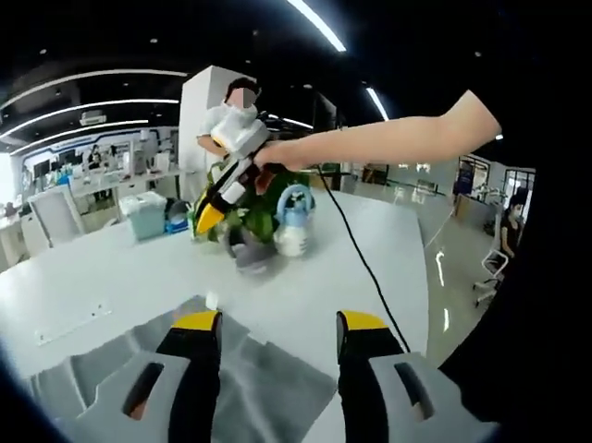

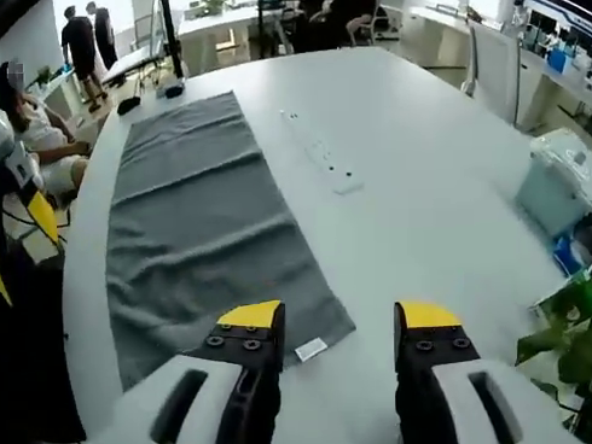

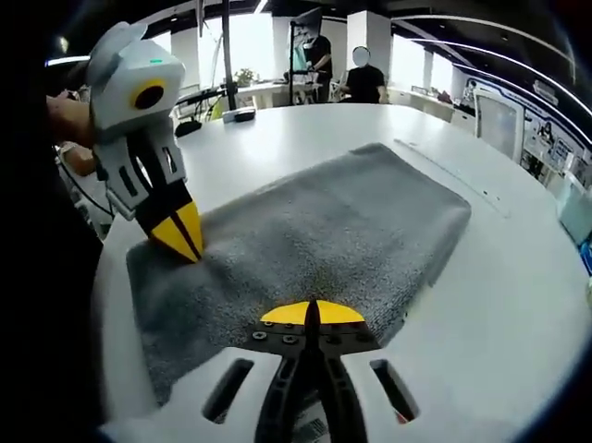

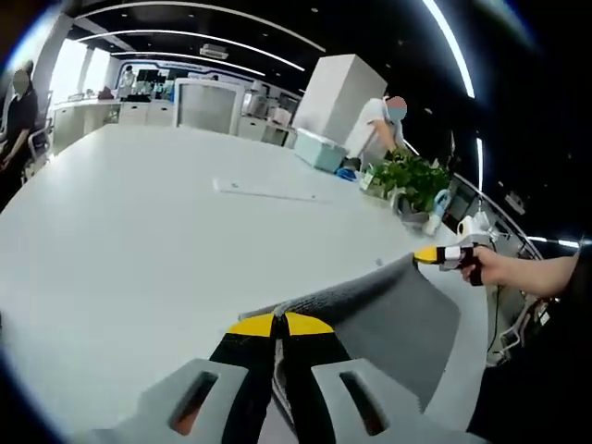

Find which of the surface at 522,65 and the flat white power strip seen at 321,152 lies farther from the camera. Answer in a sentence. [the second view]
Depth comparison of the surface at 522,65 and the flat white power strip seen at 321,152: the farther is the surface at 522,65.
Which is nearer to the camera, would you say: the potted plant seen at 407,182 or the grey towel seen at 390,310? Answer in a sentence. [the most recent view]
The nearer to the camera, of the potted plant seen at 407,182 and the grey towel seen at 390,310, is the grey towel.
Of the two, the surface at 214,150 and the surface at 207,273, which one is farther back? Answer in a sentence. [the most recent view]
As for the surface at 214,150 and the surface at 207,273, the farther away is the surface at 214,150.
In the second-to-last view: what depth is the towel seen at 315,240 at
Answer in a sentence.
Along the camera's viewing axis, the towel seen at 315,240 is 16.0 cm out.
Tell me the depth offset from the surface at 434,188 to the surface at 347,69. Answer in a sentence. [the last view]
The surface at 347,69 is more remote from the camera than the surface at 434,188 by 182.8 cm.
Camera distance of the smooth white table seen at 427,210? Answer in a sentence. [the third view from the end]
From the lens, the smooth white table seen at 427,210 is about 37.5 cm away.
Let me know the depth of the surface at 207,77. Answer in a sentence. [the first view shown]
The surface at 207,77 is at a depth of 236.6 cm.
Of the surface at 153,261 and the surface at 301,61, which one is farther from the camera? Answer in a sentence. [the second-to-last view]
Of the surface at 301,61 and the surface at 153,261, the one farther from the camera is the surface at 301,61.
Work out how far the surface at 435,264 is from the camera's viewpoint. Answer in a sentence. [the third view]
The distance from the camera to the surface at 435,264 comes out to 13.8 cm.
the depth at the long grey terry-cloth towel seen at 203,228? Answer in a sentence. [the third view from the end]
The camera sees the long grey terry-cloth towel seen at 203,228 at a depth of 38.4 cm.
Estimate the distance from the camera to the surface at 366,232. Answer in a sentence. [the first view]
The surface at 366,232 sits 78.3 cm from the camera.
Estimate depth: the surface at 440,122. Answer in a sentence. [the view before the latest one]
From where the picture was taken, the surface at 440,122 is about 65.0 cm away.
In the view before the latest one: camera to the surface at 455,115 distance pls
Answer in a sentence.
The z-distance from the camera to the surface at 455,115 is 172.1 cm.
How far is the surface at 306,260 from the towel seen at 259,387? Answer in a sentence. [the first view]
As the crow flies, the surface at 306,260 to the towel seen at 259,387 is 39.1 cm.
